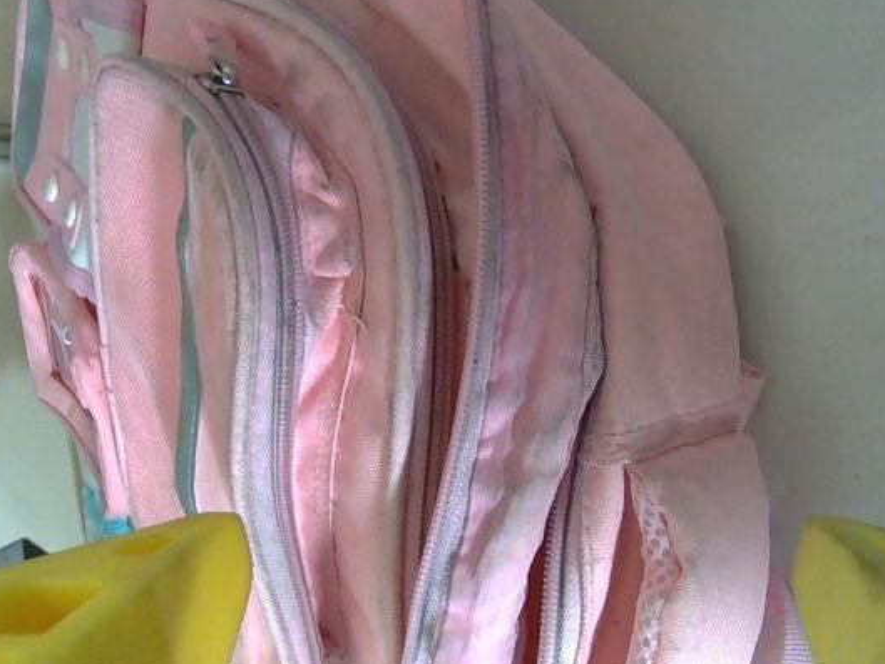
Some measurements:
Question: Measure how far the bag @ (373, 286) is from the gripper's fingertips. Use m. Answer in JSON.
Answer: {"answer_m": 0.081}

